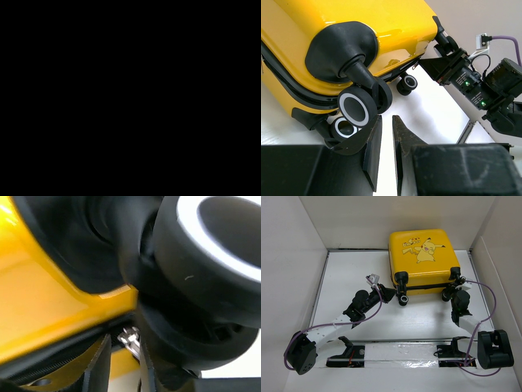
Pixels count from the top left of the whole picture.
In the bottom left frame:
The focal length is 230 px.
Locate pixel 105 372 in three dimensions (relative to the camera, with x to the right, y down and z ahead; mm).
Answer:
(-14, 42, 117)

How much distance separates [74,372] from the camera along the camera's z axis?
0.081 meters

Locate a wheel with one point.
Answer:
[241, 227]

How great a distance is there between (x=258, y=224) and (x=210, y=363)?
2.57 inches

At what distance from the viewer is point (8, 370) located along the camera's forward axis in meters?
0.203

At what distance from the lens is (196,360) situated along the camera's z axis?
102 millimetres

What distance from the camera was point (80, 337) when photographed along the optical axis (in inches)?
8.32

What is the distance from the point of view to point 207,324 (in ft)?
0.352

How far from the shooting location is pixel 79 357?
9.9 centimetres

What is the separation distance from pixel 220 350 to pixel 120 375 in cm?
15.7

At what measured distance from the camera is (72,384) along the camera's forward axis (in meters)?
0.067

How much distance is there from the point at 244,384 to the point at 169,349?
0.251ft

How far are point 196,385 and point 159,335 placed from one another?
7.5 cm

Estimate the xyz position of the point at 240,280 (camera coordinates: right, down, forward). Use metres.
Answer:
(0.038, -0.005, 0.076)

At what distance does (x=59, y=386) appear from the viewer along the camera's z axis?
65 mm
